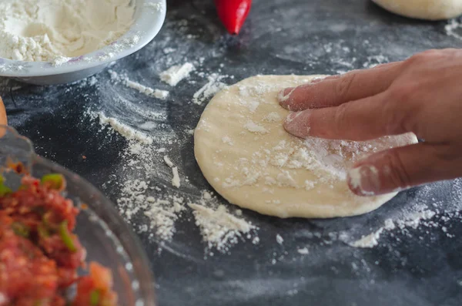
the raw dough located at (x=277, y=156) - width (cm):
13.1
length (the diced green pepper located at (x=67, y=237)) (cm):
1.6
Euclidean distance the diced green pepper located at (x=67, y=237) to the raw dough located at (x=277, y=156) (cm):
15.4
